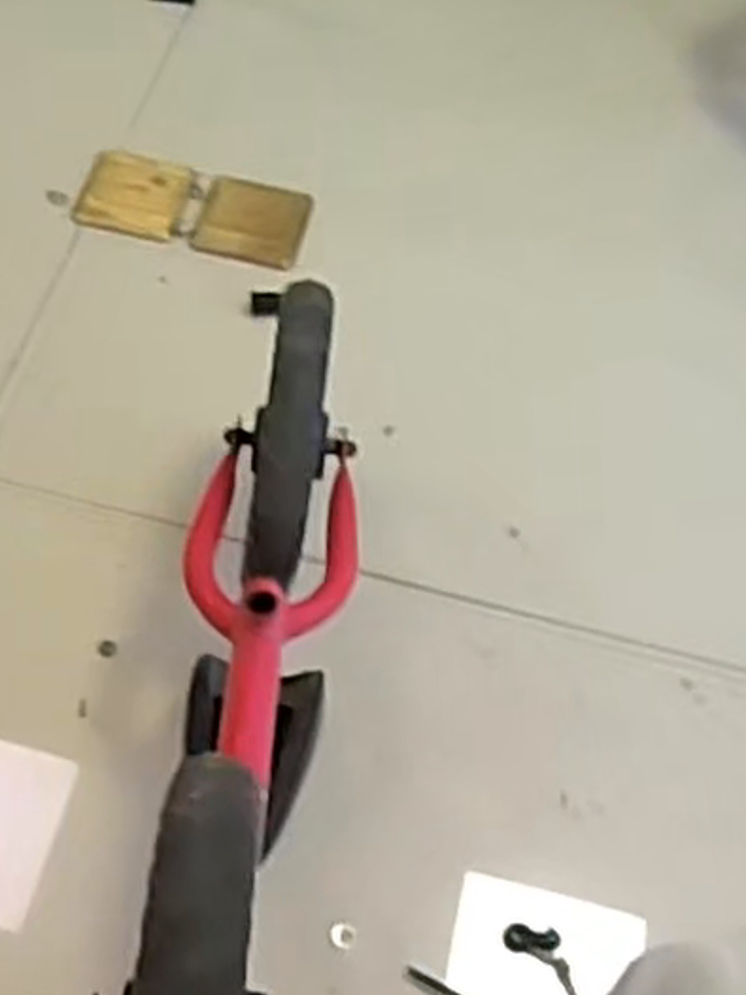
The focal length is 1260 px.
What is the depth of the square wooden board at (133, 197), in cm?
142.1
